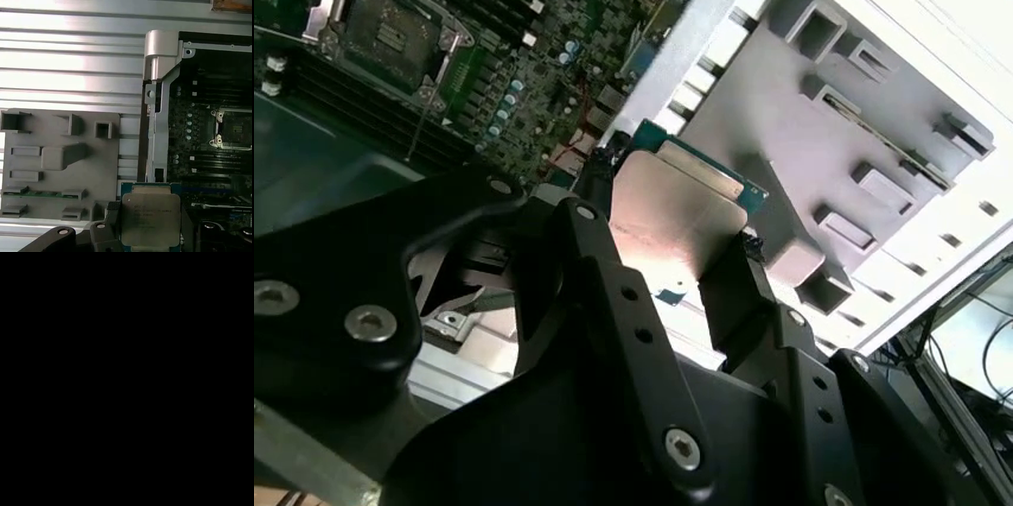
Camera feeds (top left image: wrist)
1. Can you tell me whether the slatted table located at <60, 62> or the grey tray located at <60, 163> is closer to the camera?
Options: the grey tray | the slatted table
the grey tray
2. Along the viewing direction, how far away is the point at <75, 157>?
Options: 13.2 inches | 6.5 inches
13.2 inches
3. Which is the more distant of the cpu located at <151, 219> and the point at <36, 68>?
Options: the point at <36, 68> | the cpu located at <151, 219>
the point at <36, 68>
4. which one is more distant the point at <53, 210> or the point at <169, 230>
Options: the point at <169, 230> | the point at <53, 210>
the point at <53, 210>
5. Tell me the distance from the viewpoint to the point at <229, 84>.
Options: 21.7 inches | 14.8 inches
14.8 inches
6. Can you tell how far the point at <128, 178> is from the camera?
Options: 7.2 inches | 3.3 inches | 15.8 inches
15.8 inches
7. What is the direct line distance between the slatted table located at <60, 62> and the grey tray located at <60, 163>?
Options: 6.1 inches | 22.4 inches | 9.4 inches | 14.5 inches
9.4 inches
